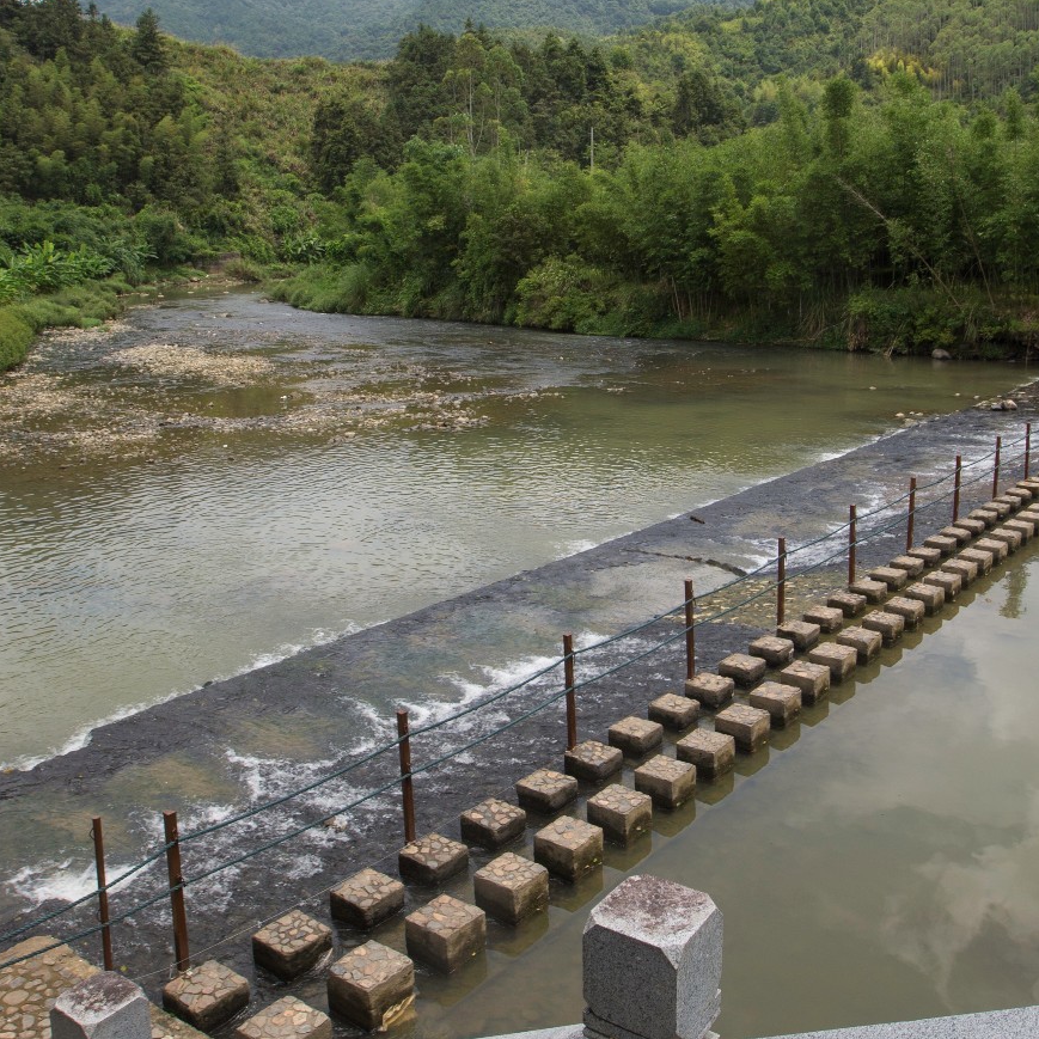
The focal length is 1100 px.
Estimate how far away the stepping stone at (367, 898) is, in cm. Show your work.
Endpoints: (334, 917), (397, 879)
Actual size ≈ 36.0 cm
Size in the image = sqrt((397 - 334)^2 + (917 - 879)^2) = 74 px
Distance = focal length * actual size / size in the image = 1100 * 36.0 / 74 = 535.1 cm
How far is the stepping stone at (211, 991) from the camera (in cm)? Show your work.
Endpoints: (174, 1015), (238, 973)
Actual size ≈ 32.9 cm
Size in the image = sqrt((238 - 174)^2 + (1015 - 973)^2) = 77 px
Distance = focal length * actual size / size in the image = 1100 * 32.9 / 77 = 470.0 cm
